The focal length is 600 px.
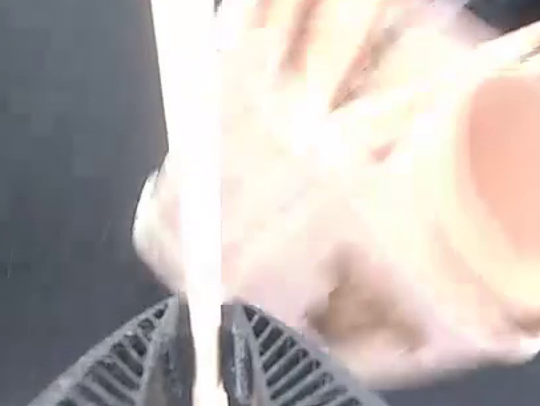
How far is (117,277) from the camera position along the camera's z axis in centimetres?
31.1

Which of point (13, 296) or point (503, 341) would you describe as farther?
point (13, 296)

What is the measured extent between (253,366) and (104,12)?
31.8 cm

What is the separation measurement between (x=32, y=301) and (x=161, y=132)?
123 mm

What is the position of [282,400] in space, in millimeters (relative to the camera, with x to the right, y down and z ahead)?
(2, 34, 102)

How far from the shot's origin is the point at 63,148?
1.083ft

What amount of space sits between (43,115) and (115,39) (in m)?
0.07

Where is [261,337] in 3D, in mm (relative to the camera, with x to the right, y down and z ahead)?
(-2, 28, 123)

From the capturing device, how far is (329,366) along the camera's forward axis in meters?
0.11

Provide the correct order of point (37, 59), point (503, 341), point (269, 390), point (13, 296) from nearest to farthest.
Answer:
point (269, 390) < point (503, 341) < point (13, 296) < point (37, 59)

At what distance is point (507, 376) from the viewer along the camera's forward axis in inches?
14.89

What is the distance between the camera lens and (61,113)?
0.34 metres

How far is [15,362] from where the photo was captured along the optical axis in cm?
27.7

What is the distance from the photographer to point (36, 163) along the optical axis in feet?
1.05

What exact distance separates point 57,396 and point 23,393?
0.653 ft

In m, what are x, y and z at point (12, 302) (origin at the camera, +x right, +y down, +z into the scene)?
(-0.124, 0.048, 0.287)

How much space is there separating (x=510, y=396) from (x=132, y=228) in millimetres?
251

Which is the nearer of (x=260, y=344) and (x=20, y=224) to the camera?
(x=260, y=344)

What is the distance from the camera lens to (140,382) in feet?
0.34

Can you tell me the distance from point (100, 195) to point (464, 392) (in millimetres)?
242

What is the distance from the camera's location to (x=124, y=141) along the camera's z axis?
346 mm

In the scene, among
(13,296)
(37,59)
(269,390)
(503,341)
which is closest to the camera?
(269,390)

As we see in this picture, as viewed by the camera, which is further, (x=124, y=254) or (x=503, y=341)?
(x=124, y=254)
